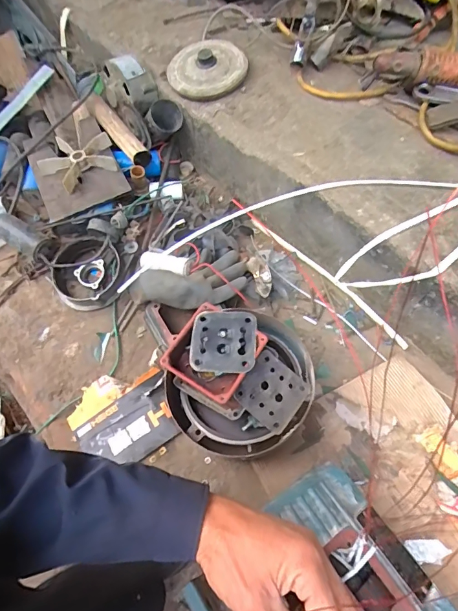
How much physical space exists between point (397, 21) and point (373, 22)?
0.382 feet

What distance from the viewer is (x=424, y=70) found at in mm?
600

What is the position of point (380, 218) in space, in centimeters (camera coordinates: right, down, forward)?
(20.2, -11.6, 55.3)

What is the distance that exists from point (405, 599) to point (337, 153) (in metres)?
0.554

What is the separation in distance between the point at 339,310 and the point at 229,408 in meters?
0.266

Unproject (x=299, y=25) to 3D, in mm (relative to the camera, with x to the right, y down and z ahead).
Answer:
(122, -480, 710)

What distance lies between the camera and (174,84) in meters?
0.744

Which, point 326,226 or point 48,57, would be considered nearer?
point 326,226

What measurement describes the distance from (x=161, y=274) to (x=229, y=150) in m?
0.261

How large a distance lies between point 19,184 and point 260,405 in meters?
0.661

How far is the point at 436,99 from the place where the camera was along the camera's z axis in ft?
2.065

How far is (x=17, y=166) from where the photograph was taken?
0.843 m

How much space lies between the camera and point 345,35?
2.284 feet

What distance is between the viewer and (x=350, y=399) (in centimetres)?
60.0

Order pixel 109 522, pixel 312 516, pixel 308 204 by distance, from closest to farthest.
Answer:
1. pixel 109 522
2. pixel 312 516
3. pixel 308 204

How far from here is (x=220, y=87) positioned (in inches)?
29.22

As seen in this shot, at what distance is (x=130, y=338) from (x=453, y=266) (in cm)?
49.2

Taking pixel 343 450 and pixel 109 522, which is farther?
pixel 343 450

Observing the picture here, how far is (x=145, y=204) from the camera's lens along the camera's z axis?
78.0cm

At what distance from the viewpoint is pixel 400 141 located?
0.622 m

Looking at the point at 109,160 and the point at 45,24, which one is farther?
the point at 45,24

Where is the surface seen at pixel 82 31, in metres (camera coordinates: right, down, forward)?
(-0.357, -0.667, 1.007)

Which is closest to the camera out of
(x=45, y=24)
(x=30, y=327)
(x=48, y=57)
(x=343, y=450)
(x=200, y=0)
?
(x=343, y=450)
